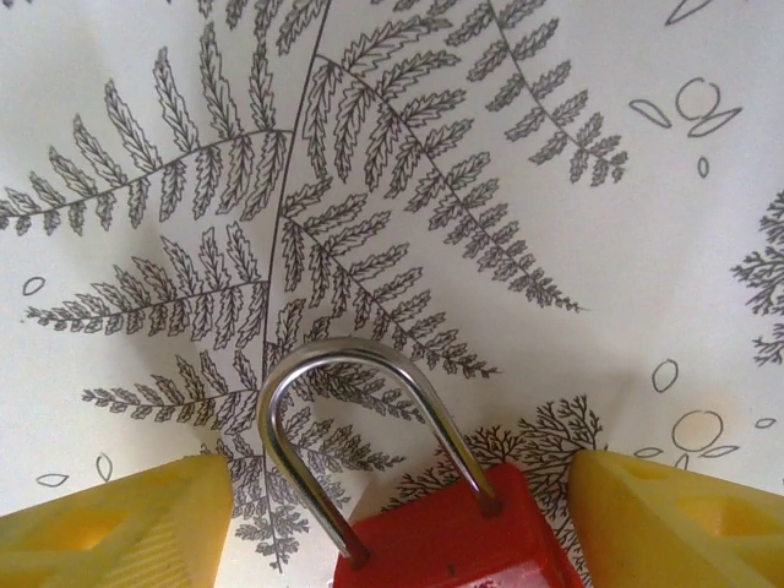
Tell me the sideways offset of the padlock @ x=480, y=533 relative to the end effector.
Best guess: 13 millimetres right.
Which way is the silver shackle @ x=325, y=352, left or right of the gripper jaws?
Left, as far as I can tell.
